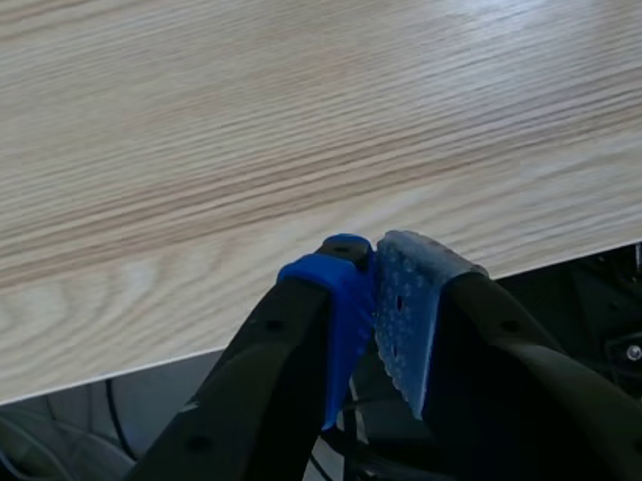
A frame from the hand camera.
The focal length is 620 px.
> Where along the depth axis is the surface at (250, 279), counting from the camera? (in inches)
Approximately 7.8 inches
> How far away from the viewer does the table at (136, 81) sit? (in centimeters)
Approximately 20.9 centimeters
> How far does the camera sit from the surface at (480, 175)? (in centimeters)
Approximately 19.6 centimeters
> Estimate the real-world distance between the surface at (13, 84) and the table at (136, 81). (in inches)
Approximately 1.7 inches
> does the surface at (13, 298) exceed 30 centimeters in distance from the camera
No
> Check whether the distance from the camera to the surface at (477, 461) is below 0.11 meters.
Yes
